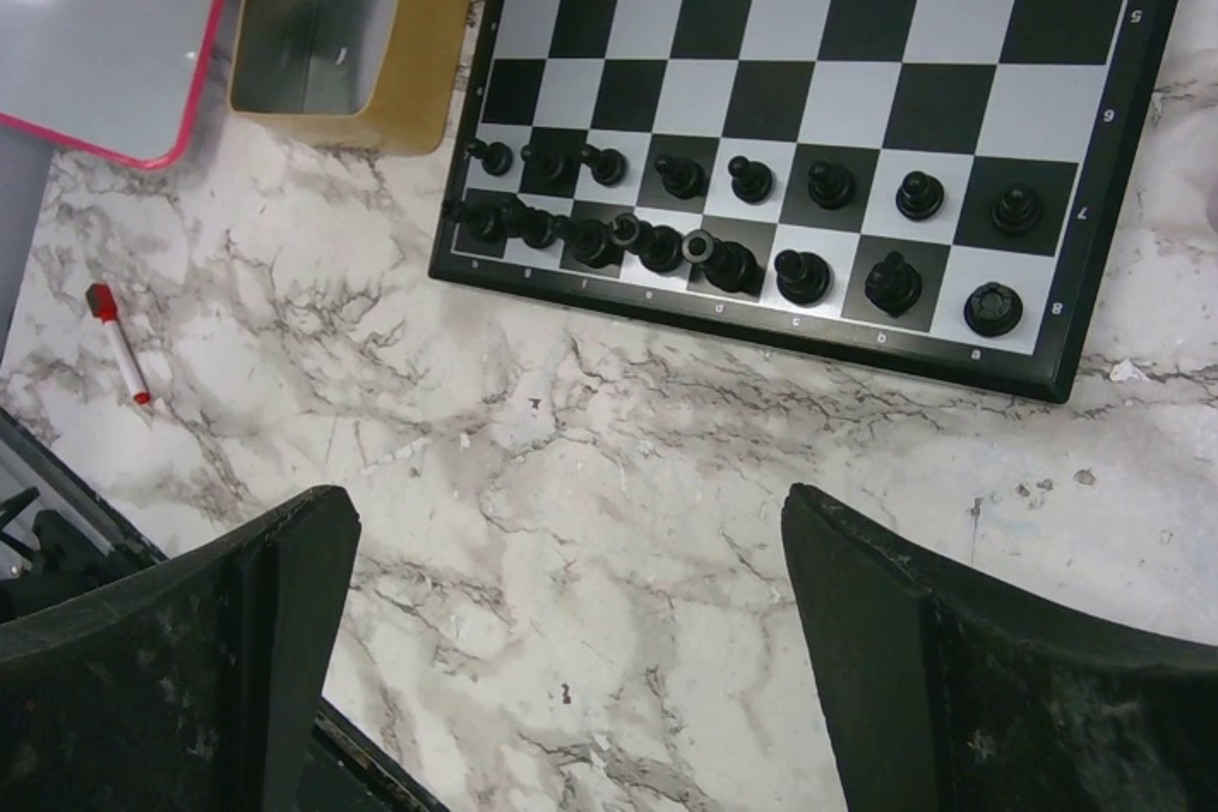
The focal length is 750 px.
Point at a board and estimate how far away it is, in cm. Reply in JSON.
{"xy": [979, 88], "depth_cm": 25.7}
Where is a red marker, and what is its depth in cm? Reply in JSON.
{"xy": [100, 297], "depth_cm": 53.9}
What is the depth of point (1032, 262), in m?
0.247
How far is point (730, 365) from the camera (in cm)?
31.4
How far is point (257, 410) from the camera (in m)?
0.461
